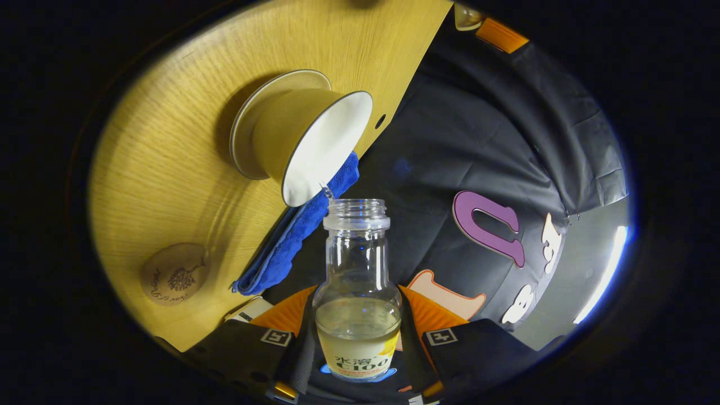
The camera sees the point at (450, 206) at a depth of 21 inches.
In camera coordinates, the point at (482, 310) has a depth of 21 inches.
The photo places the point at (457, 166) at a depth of 20 inches.
